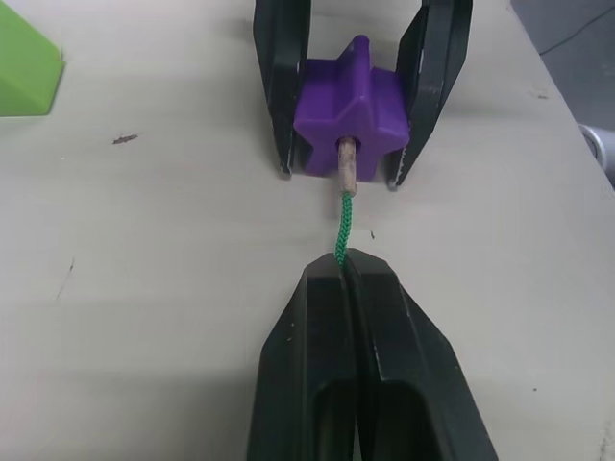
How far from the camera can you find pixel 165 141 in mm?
117

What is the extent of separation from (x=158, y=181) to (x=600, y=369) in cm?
12.4

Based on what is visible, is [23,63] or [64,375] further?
[23,63]

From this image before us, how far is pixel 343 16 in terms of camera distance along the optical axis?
0.517 ft

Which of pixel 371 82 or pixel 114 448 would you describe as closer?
pixel 114 448

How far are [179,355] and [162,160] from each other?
5.8cm

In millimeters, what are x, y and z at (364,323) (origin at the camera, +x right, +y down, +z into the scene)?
(10, 17, 67)

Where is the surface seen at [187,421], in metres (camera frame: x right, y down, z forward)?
(-0.025, 0.040, 0.077)

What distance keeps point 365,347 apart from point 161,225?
0.065 m

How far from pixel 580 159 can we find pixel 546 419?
0.087 metres

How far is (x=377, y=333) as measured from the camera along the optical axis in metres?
0.064

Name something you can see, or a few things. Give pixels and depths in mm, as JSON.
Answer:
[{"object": "purple block", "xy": [353, 119], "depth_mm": 95}]

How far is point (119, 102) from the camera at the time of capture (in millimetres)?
125

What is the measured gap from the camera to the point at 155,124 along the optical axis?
120 mm

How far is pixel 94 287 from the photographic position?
0.298 ft

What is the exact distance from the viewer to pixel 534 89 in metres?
0.142

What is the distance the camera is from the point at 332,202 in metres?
0.109

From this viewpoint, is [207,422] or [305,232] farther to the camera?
[305,232]
